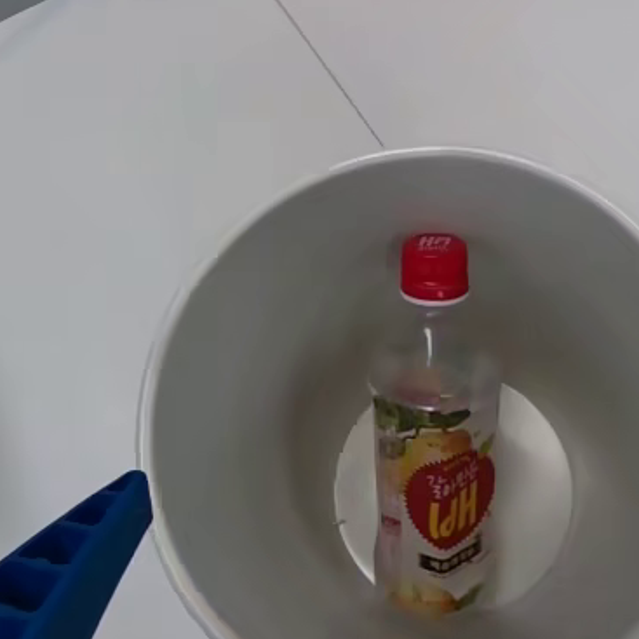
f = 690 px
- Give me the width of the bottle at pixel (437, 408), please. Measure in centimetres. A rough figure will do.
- That'd be about 6 cm.
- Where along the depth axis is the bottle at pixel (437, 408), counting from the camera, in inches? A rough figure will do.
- Approximately 12 in.
